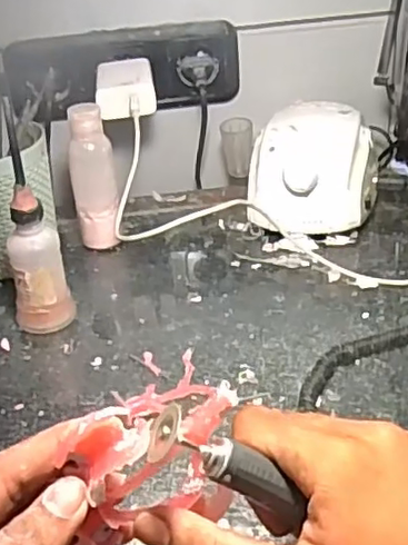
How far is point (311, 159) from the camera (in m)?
0.574
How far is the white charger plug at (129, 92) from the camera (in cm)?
62.4
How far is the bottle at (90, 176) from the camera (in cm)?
57.7
